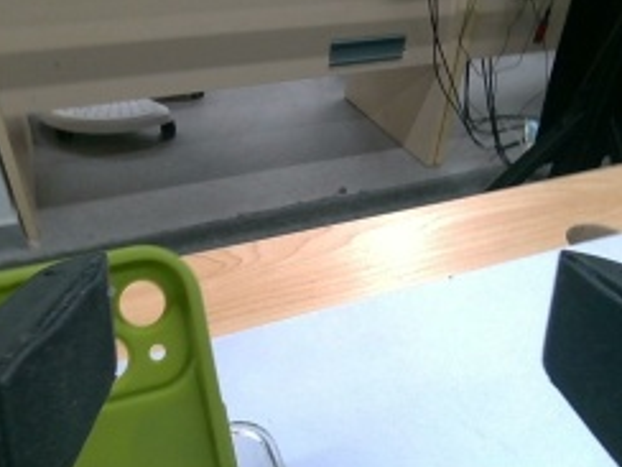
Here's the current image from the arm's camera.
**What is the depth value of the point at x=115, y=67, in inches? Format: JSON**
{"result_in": 48.3}

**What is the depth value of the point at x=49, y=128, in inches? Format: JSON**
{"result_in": 72.2}

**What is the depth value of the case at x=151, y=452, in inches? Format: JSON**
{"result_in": 5.7}

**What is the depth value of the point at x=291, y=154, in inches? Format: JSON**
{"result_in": 70.5}

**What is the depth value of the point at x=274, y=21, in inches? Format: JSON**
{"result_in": 51.8}

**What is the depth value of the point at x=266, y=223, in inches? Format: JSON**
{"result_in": 57.8}

